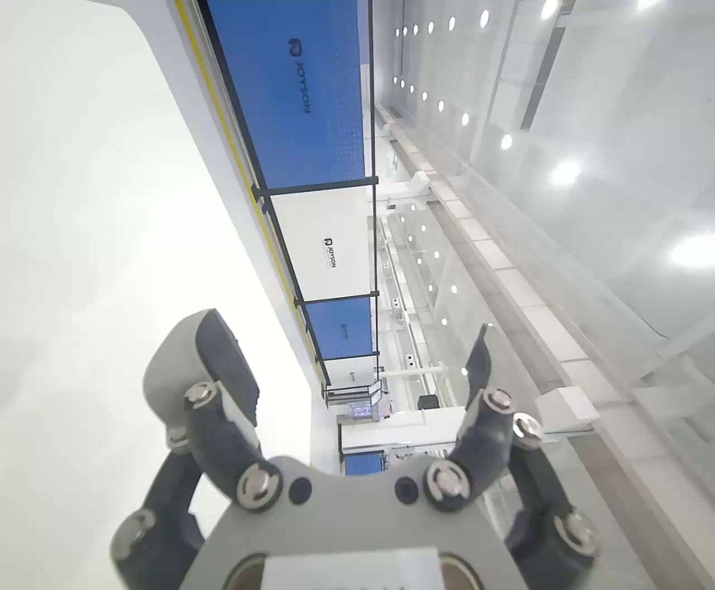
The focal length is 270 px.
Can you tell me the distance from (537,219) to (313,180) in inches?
153.11

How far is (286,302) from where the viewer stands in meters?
2.689

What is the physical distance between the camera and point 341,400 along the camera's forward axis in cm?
413.9

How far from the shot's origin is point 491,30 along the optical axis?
4140 millimetres

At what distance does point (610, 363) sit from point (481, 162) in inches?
165.60

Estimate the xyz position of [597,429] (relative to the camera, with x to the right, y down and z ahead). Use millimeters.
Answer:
(3088, 1495, 3135)

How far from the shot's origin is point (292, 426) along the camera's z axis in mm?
717

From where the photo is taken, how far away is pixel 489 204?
5.099m

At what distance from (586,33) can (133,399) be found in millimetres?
5225

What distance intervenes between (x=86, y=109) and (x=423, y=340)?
6860mm

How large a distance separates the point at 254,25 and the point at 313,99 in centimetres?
48.8

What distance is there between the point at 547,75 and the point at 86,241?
215.47 inches

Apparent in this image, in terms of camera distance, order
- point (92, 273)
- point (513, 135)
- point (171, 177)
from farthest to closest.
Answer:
point (513, 135), point (171, 177), point (92, 273)

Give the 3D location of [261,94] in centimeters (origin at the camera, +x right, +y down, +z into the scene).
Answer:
(-66.1, -154.1, 176.6)

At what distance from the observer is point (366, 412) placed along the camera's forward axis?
15.107 ft

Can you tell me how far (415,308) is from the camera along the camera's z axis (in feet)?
23.161

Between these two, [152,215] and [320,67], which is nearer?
[152,215]

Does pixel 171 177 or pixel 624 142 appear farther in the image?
pixel 624 142

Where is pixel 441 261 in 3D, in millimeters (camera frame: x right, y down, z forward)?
(2273, -1312, 6543)

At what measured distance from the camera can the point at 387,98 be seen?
24.348 ft

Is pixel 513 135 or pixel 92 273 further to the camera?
pixel 513 135

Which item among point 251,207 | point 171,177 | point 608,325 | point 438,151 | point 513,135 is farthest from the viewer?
point 438,151

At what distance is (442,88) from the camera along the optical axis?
5.747 m
